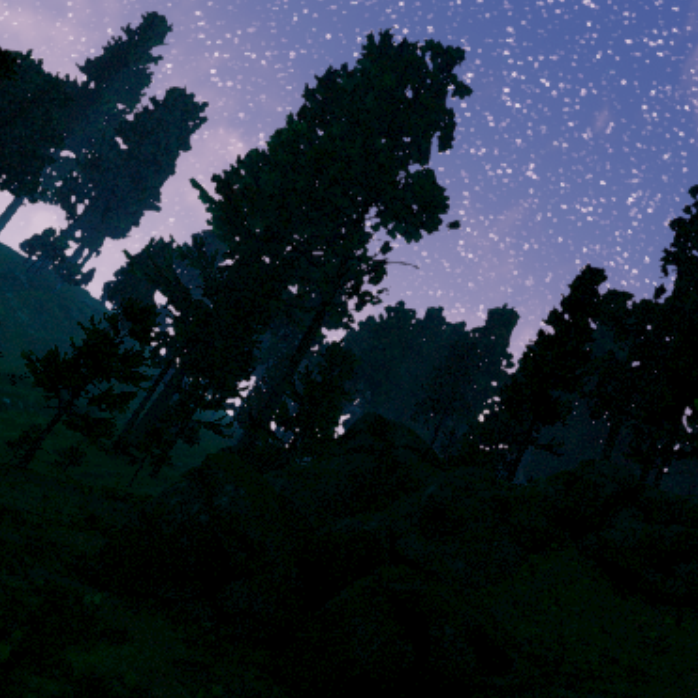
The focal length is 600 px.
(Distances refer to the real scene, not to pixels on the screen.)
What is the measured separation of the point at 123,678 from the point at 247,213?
229 ft

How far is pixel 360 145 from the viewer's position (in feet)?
215

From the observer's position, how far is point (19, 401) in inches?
2557

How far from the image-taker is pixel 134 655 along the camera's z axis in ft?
43.3

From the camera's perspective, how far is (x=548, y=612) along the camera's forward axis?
66.6ft

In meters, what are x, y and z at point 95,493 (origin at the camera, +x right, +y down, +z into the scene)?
(-13.52, 7.88, 33.81)

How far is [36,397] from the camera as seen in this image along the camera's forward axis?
2690 inches

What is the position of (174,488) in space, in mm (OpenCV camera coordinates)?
(-5520, 4492, 19804)

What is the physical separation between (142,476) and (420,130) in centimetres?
4948

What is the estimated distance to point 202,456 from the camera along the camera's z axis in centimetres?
7885

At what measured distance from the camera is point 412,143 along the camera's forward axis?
78.6 meters

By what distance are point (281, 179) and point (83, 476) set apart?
37376mm

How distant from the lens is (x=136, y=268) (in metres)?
74.3

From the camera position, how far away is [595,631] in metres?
18.4

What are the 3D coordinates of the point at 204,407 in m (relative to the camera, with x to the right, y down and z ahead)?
(-14.21, 5.94, 62.12)

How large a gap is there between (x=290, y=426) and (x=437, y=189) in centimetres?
3112
